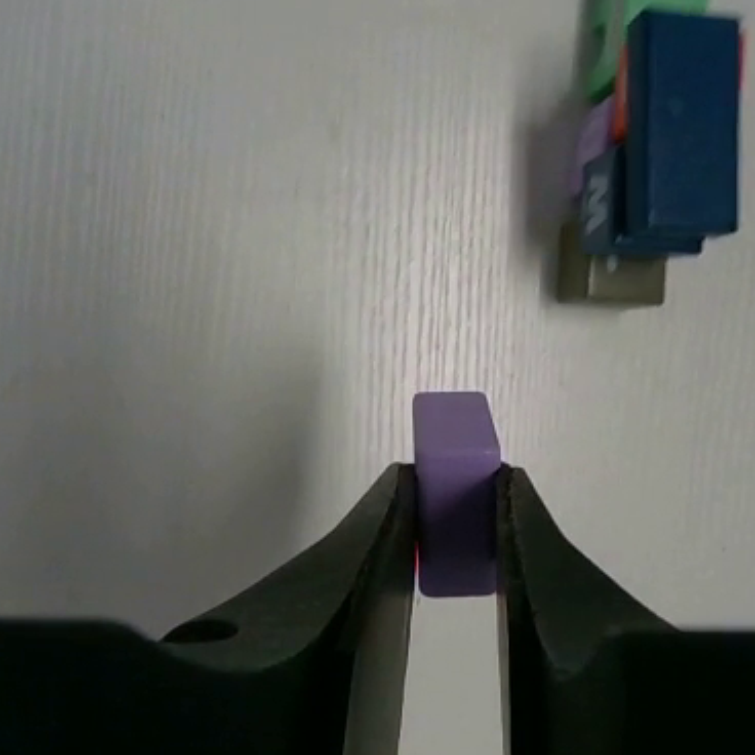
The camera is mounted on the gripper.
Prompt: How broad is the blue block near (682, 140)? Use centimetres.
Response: Side to side, the width of the blue block near (682, 140) is about 3.0cm.

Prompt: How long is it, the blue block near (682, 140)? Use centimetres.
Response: Lengthwise, the blue block near (682, 140) comes in at around 5.9cm.

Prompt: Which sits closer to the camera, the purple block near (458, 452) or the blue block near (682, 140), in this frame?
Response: Between the purple block near (458, 452) and the blue block near (682, 140), the one more in the foreground is the purple block.

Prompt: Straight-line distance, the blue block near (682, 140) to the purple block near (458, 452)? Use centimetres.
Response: The vector from the blue block near (682, 140) to the purple block near (458, 452) has a length of 12.6cm.

